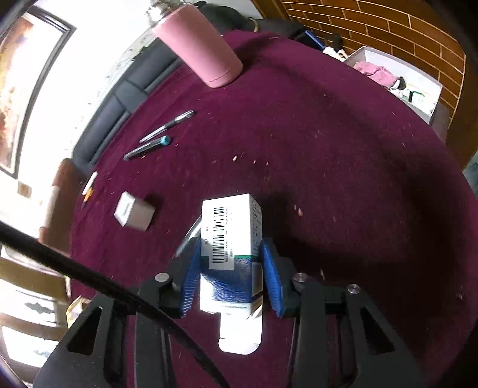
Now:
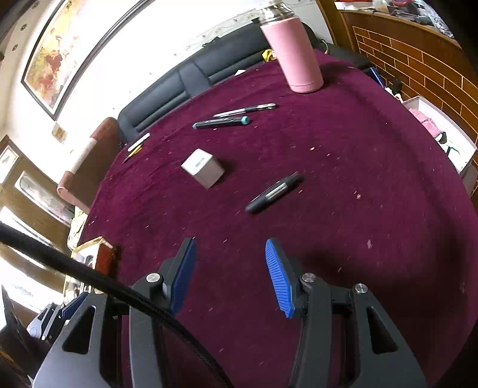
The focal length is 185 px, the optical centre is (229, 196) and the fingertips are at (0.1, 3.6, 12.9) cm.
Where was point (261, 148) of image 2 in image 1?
[183, 171]
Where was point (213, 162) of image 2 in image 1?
[138, 206]
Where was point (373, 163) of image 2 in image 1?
[314, 157]
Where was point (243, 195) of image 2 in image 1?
[174, 234]
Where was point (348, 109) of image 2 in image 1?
[275, 90]
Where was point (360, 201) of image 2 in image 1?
[302, 218]
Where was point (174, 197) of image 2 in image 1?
[121, 246]
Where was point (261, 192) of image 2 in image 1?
[189, 231]
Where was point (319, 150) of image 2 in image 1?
[243, 158]
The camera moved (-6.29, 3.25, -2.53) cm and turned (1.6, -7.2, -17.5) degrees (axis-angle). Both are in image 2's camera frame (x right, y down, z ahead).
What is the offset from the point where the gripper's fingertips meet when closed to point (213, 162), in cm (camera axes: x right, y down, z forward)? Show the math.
In image 1: (138, 206)
Lens distortion: too large to triangulate
Estimated depth ~ 24.3 cm
Right of the camera = (x - centre x) * depth / focal length = (213 - 229) * 24.3 / 185 = -2.1 cm
Down from the camera = (y - centre y) * depth / focal length = (162 - 196) * 24.3 / 185 = -4.5 cm
From the fingertips = (right, down, depth) - fingertips = (-2.1, -4.5, 24.3) - (0.1, 3.6, 12.9) = (-2.2, -8.1, 11.4) cm
Between the fingers? no
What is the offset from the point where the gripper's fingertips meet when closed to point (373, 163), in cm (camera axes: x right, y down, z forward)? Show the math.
In image 1: (314, 157)
Lens distortion: too large to triangulate
Estimated depth ~ 14.9 cm
Right of the camera ~ 15.2 cm
Down from the camera ~ -3.4 cm
From the fingertips = (right, down, depth) - fingertips = (15.2, -3.4, 14.9) - (0.1, 3.6, 12.9) = (15.1, -7.0, 2.0) cm
Between the fingers? no
